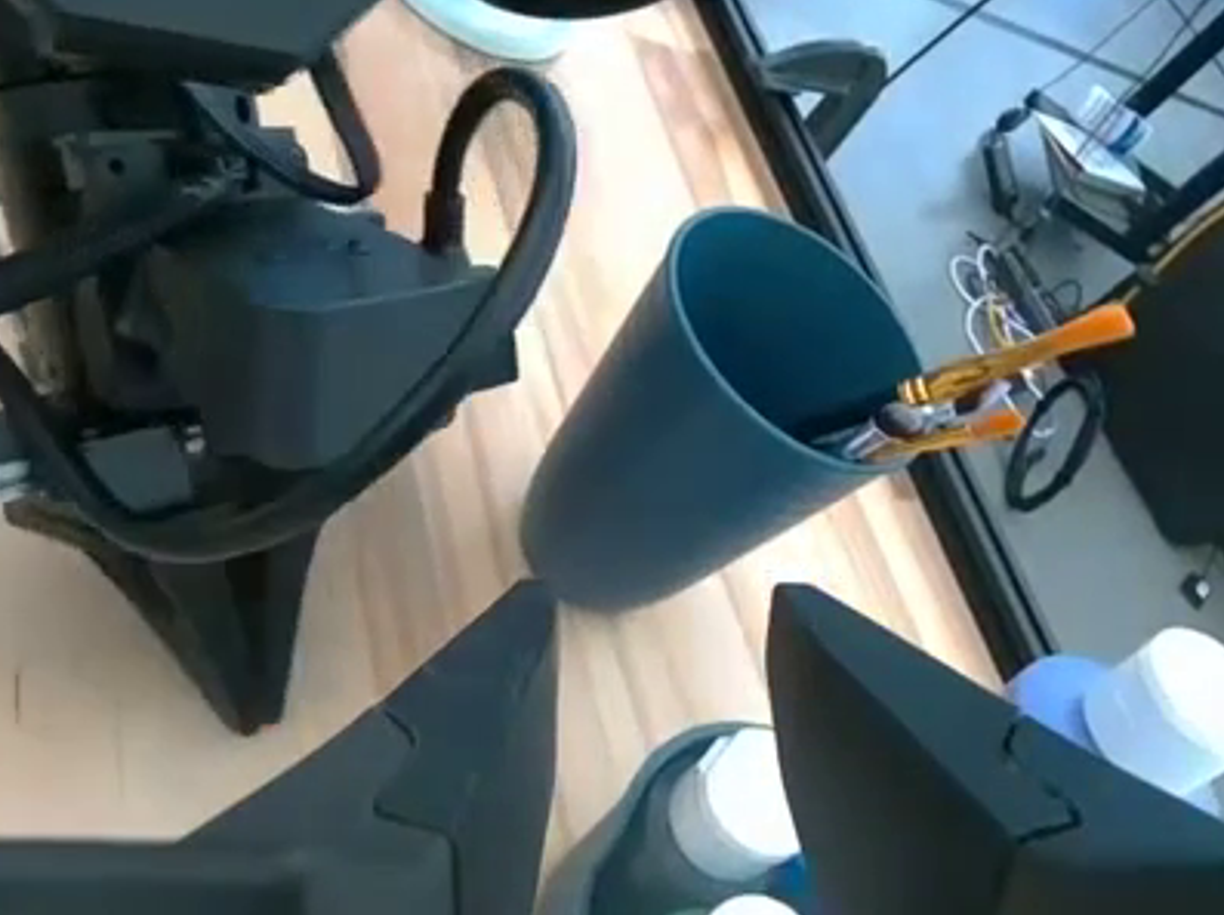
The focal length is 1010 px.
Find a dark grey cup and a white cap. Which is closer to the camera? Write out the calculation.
Dark grey cup: pixel (763, 340), depth ≈ 30.6 cm
White cap: pixel (1182, 719), depth ≈ 19.1 cm
Depths: 19.1 < 30.6
Answer: white cap
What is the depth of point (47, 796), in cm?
23.8
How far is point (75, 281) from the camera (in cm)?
18.7
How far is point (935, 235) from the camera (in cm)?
243.4
